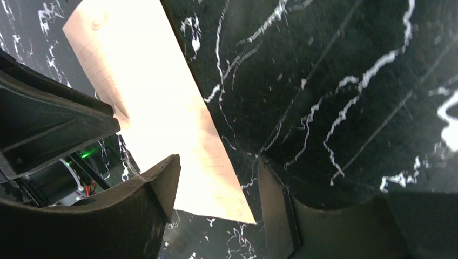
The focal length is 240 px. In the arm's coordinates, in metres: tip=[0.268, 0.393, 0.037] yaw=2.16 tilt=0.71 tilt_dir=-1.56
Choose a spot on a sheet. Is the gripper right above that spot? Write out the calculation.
Sheet: pixel (120, 35)
Spot straight below the gripper: (233, 146)
Error right in the picture ≈ -0.103 m
Error up in the picture ≈ 0.066 m
Picture right, in the arm's axes = (cos(yaw), sin(yaw)) = (cos(2.16), sin(2.16)) = (-0.556, 0.831)
Picture up, in the arm's axes = (-sin(yaw), cos(yaw)) = (-0.831, -0.556)
Move = error right · picture right + error up · picture up = -0.103 · (-0.556, 0.831) + 0.066 · (-0.831, -0.556) = (0.002, -0.122) m
New position = tip + move = (0.268, 0.393) + (0.002, -0.122) = (0.270, 0.271) m
Distance to move = √(0.002² + (-0.122)²) = 0.122 m
Lined up (within 0.02 m)? 0.122 ≥ 0.02, so no
